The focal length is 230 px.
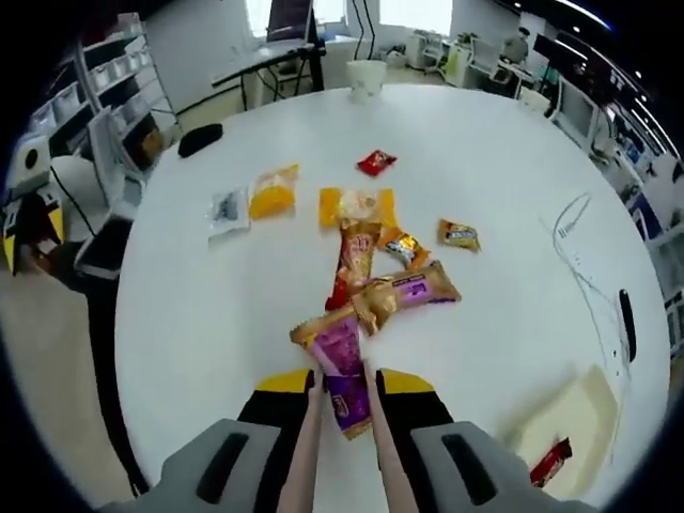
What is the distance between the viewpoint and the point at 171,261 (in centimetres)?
20.4

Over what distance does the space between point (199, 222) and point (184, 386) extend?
0.182m

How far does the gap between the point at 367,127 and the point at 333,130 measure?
5.1 centimetres

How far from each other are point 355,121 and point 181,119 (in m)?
4.116

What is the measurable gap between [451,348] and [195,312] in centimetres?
22.5

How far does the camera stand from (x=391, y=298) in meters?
0.154

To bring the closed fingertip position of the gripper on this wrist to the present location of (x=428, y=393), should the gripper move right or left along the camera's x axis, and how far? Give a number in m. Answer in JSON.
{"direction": "right", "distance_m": 0.021}

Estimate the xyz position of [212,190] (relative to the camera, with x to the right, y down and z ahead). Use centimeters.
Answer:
(-17.6, -9.8, 25.1)

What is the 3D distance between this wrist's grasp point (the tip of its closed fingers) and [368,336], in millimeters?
36

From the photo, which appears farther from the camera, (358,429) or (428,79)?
(428,79)

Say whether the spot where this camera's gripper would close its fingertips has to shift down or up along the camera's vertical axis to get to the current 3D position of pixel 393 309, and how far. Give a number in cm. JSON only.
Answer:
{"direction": "up", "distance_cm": 2.5}

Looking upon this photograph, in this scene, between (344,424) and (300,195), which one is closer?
(344,424)

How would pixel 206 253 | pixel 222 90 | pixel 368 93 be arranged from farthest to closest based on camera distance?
pixel 222 90
pixel 368 93
pixel 206 253

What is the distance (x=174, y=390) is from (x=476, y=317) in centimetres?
27.6

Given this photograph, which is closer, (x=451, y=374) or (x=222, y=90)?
(x=451, y=374)

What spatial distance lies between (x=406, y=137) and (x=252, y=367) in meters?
0.336

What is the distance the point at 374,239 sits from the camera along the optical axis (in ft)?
0.616

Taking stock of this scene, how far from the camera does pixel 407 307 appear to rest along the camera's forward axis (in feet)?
0.508

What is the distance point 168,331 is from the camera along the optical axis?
0.166 m

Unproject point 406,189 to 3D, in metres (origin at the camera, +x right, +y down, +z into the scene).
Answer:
(0.066, -0.082, 0.231)

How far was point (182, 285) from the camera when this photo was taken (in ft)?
0.620

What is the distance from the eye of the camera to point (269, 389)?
0.078 m

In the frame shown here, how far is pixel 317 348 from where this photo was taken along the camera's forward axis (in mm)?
126

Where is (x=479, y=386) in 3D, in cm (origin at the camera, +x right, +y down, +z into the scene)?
(10.5, 9.5, 13.7)

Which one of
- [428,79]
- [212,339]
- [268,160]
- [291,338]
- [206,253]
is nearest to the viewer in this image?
[291,338]

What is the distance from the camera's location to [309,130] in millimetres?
302

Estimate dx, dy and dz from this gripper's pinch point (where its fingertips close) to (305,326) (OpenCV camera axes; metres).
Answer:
(-0.036, -0.017, 0.008)
